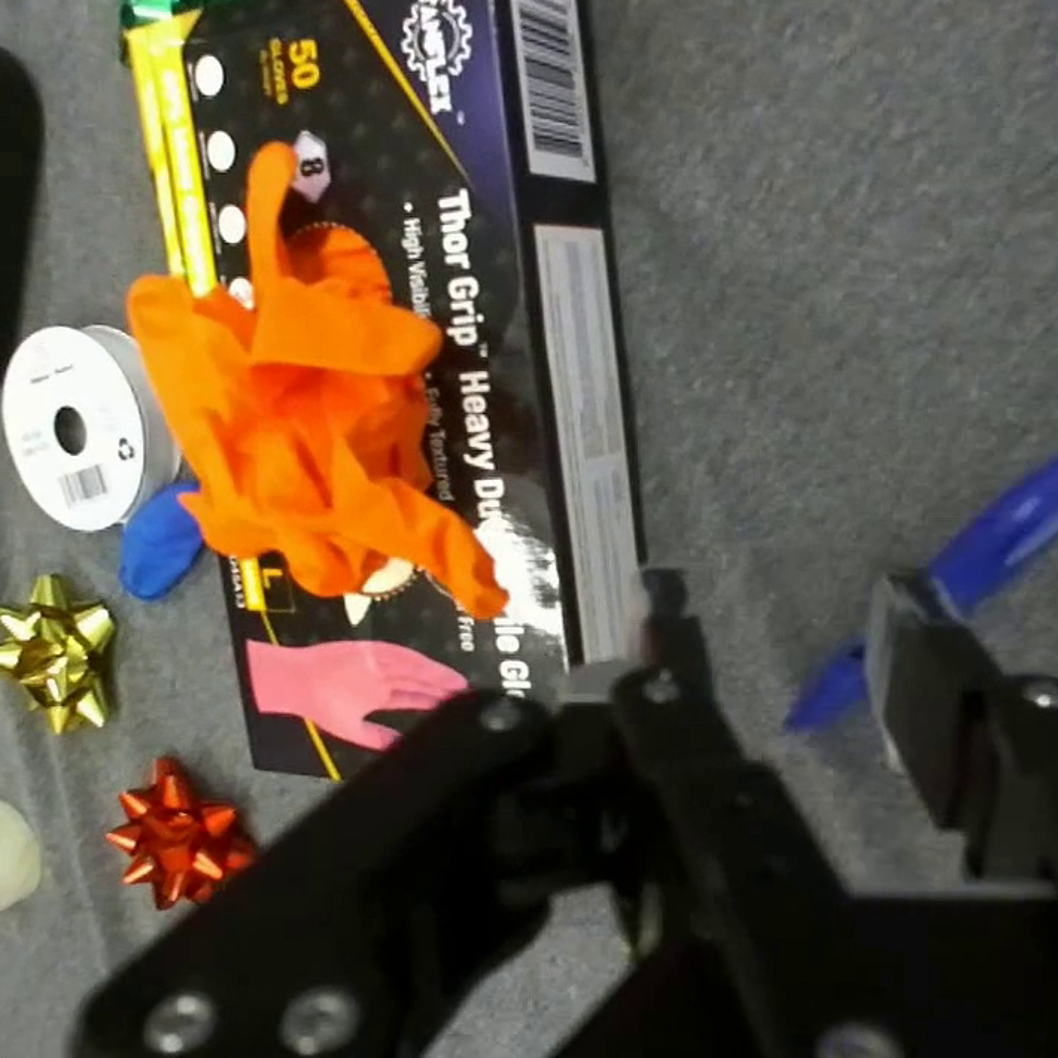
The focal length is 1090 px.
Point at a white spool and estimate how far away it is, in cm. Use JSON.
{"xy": [88, 434], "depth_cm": 43.4}
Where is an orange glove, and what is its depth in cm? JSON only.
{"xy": [286, 382], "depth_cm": 28.0}
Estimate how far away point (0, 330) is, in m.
0.46
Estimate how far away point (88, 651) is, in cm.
46.8
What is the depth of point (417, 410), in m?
0.29
